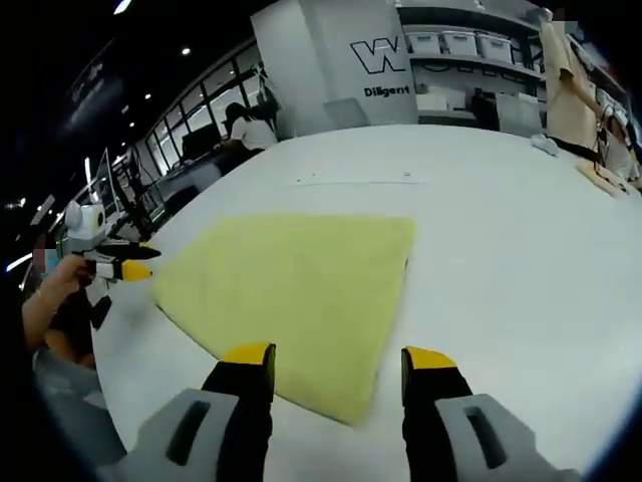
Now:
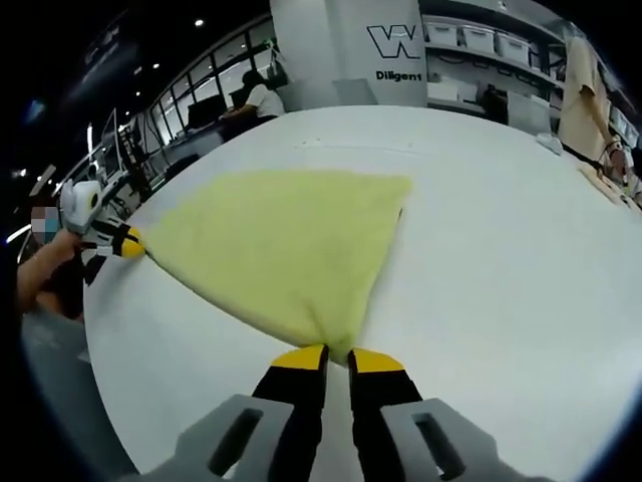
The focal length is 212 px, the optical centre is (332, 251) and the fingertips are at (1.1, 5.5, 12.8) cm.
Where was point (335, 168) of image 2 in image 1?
[334, 211]
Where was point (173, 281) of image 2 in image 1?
[184, 339]
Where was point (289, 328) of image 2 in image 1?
[302, 393]
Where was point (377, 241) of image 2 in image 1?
[385, 300]
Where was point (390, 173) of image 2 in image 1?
[392, 212]
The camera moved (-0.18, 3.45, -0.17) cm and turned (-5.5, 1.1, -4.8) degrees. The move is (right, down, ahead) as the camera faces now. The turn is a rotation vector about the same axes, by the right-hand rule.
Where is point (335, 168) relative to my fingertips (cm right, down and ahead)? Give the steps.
Same point in image 1: (334, 211)
Lens distortion: too large to triangulate
Depth ≈ 30.4 cm
Right of the camera ≈ 0.4 cm
Down from the camera ≈ -12.7 cm
From the fingertips = (right, down, depth) - fingertips = (0.4, -12.7, 30.4) - (1.1, 5.5, 12.8) = (-0.7, -18.2, 17.6) cm
Between the fingers? no
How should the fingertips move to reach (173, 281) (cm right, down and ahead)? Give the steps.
Same point in image 1: (184, 339)
Lens distortion: too large to triangulate
Depth ≈ 18.9 cm
Right of the camera ≈ -18.2 cm
Down from the camera ≈ 3.4 cm
From the fingertips = (right, down, depth) - fingertips = (-18.2, 3.4, 18.9) - (1.1, 5.5, 12.8) = (-19.3, -2.1, 6.1) cm
Between the fingers? no
